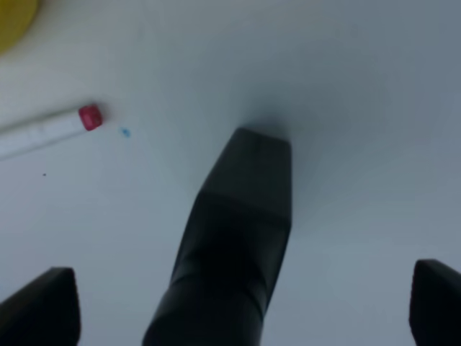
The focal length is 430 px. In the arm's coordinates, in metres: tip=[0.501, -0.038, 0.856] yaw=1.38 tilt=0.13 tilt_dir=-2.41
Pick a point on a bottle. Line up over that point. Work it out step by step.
Bottle: at (230, 245)
Where the gripper would land: (246, 285)
Offset right in the picture ≈ -0.006 m
Offset up in the picture ≈ 0.003 m
Picture right, in the arm's axes = (cos(yaw), sin(yaw)) = (cos(1.38), sin(1.38)) = (0.190, 0.982)
Picture up, in the arm's axes = (-sin(yaw), cos(yaw)) = (-0.982, 0.190)
Move = offset right · picture right + offset up · picture up = -0.006 · (0.190, 0.982) + 0.003 · (-0.982, 0.190) = (-0.004, -0.005) m
Target = tip + move = (0.501, -0.038) + (-0.004, -0.005) = (0.497, -0.043) m
Distance to move = √((-0.004)² + (-0.005)²) = 0.006 m
Lined up before moving (within 0.02 m)? 0.006 < 0.02, so yes
